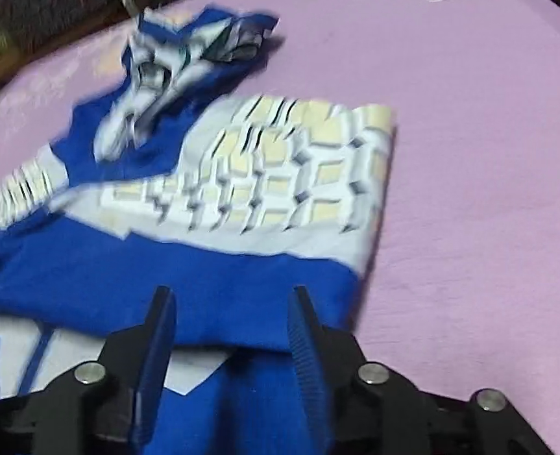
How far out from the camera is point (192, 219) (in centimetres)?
23.0

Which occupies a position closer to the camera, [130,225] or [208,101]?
[130,225]

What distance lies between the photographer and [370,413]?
0.073m

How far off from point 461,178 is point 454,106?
6.3 centimetres

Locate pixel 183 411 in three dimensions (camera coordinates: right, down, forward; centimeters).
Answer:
(-3.9, 8.0, 15.8)

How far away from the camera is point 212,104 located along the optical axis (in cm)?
31.2

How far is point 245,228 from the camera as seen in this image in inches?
8.44

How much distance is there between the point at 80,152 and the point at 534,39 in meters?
0.398

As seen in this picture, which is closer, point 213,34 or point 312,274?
point 312,274

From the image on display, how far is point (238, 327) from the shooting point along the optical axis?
16.5cm

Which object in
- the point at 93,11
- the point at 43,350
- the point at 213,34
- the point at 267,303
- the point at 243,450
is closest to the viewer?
the point at 243,450

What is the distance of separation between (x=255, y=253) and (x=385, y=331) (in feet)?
0.239

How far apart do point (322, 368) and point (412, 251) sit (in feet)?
0.363

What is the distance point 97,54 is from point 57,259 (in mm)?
444

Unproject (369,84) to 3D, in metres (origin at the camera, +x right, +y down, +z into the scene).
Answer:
(0.067, -0.101, 0.273)

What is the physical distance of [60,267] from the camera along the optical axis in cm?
22.6

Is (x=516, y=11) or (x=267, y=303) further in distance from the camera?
(x=516, y=11)

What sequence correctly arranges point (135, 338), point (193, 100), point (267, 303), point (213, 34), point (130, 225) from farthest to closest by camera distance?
point (213, 34)
point (193, 100)
point (130, 225)
point (267, 303)
point (135, 338)

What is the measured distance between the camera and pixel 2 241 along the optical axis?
0.252 meters

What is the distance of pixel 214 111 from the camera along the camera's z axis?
0.279 m

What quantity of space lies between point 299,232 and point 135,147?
156 millimetres

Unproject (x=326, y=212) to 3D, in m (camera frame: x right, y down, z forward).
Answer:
(0.023, -0.007, 0.201)

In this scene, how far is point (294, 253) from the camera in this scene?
0.187 meters
